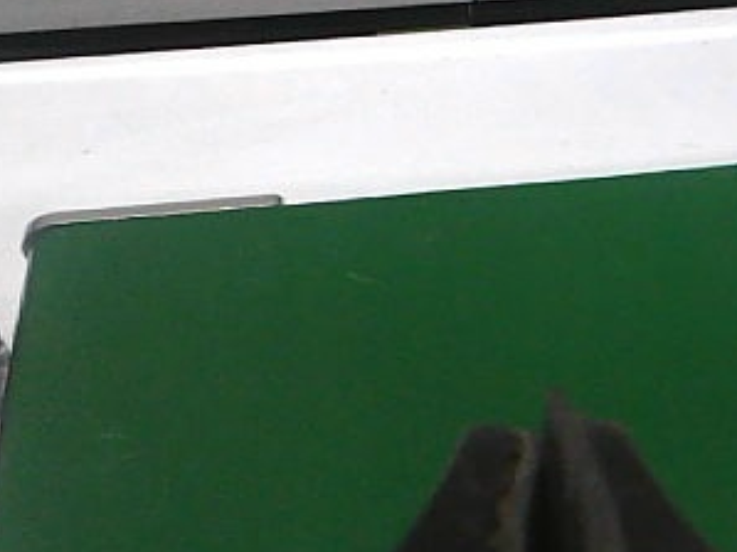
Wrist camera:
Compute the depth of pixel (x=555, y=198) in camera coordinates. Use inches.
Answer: 15.3 inches
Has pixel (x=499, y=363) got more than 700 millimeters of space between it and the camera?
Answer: nope
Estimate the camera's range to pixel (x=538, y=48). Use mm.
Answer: 545 millimeters
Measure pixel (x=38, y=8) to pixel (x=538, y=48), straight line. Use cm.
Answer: 21.9 centimeters
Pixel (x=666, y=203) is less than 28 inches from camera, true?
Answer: yep
